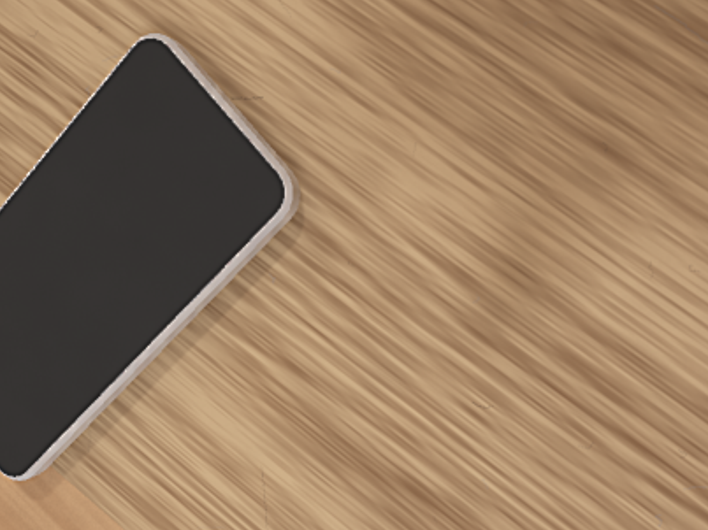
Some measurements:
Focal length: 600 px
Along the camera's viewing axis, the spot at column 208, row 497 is 21.0 centimeters out.
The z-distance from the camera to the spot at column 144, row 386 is 21.7 centimeters.
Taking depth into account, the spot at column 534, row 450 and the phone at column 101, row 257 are 15.3 centimeters apart.
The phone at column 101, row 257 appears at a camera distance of 21.1 centimeters.
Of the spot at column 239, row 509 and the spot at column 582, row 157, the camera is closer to the spot at column 582, row 157.
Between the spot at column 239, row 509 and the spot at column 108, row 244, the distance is 9.9 centimeters.
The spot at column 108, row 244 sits 21.0 centimeters from the camera.
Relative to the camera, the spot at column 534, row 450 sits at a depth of 17.0 centimeters.
